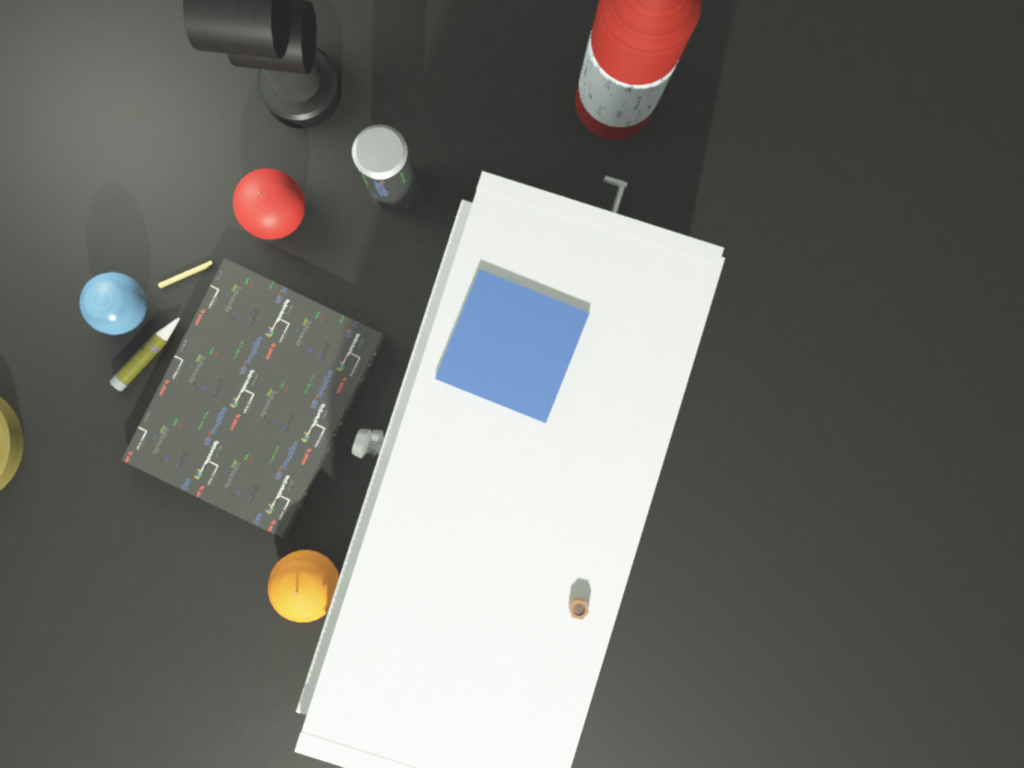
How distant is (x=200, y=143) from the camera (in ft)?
3.290

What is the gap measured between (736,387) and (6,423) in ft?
2.553

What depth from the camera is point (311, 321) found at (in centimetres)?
97.2

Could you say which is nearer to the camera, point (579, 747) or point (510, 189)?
point (510, 189)

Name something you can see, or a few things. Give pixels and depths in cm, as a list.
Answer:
- nut (583, 613): 77.4 cm
- hex key (619, 192): 100.4 cm

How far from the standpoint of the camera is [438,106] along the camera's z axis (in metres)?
1.012

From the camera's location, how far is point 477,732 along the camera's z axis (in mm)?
772

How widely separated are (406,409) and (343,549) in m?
0.264

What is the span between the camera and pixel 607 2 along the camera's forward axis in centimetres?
77.5

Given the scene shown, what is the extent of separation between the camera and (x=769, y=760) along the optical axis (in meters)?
0.978

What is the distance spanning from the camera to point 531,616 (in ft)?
2.557

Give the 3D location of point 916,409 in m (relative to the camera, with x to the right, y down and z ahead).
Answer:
(0.447, 0.028, 1.004)

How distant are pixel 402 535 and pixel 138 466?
0.351 metres

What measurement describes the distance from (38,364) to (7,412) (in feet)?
0.197

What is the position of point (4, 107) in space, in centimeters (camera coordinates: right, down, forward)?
(-55.9, -30.4, 100.0)

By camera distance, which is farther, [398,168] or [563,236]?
[398,168]

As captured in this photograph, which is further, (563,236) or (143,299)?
(143,299)

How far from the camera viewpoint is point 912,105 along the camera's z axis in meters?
1.024
